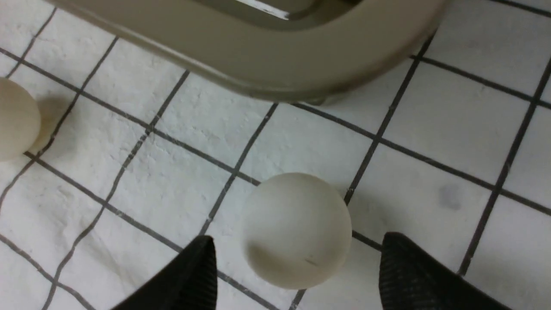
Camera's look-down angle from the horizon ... 68 degrees
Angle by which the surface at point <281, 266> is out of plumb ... 68 degrees
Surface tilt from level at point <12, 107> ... 70 degrees
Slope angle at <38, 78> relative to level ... 0 degrees
